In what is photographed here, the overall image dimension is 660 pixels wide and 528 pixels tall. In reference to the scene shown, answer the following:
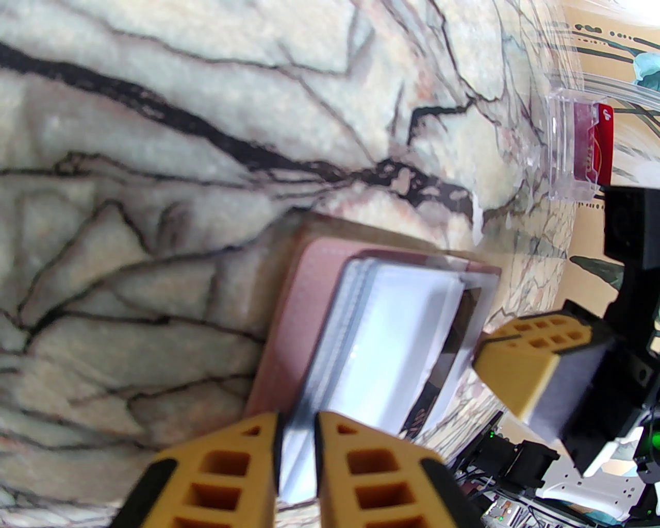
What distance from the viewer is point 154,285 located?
6.3 centimetres

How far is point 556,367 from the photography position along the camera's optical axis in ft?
0.350

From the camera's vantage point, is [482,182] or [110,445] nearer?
[110,445]

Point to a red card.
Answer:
[602,149]

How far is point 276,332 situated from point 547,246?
1.226 feet

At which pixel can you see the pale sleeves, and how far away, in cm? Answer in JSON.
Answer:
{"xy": [392, 334], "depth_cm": 10.4}

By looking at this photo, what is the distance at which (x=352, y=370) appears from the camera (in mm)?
97

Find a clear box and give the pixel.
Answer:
(560, 154)

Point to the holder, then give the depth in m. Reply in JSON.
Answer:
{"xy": [303, 309], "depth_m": 0.082}

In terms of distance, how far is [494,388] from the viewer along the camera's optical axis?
0.130 meters

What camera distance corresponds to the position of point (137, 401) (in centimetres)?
6.6

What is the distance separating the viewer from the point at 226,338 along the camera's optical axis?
0.254ft

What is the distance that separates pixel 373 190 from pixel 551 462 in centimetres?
50.5

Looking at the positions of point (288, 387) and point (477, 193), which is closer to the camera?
point (288, 387)

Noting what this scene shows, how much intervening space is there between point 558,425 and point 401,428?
8.3cm

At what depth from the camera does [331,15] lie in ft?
0.227

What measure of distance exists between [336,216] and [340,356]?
3.7 cm

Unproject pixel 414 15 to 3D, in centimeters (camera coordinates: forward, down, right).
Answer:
(8.7, -7.8, 3.7)

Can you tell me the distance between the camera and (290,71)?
68 millimetres

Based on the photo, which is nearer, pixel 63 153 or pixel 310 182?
pixel 63 153

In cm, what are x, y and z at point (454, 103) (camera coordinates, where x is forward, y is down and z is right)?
(11.2, -5.7, 5.9)
